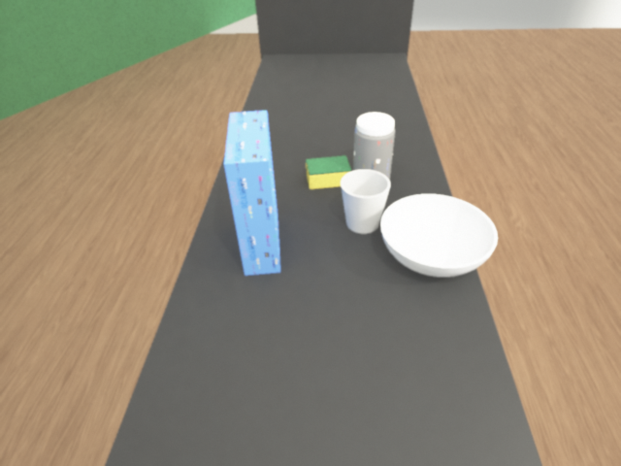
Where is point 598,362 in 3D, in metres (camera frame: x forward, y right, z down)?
(1.619, 1.084, 0.488)

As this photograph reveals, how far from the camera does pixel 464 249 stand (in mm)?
737

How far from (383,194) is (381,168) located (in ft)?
0.458

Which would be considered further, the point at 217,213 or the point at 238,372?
the point at 217,213

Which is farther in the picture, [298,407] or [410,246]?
[410,246]

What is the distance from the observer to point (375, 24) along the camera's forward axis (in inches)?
56.95

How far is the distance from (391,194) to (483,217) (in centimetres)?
20.5

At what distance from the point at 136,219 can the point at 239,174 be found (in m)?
1.961

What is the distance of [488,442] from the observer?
50.3 centimetres

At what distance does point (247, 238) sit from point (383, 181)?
0.270 meters

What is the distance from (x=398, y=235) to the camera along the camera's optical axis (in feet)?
2.492

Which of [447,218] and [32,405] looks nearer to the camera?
[447,218]

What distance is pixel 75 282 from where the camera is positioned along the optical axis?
200.8 cm

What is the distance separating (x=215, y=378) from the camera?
57.6cm

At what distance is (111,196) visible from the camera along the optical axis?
8.284ft

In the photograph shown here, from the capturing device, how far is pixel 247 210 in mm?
629

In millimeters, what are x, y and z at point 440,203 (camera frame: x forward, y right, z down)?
(775, 234, -53)
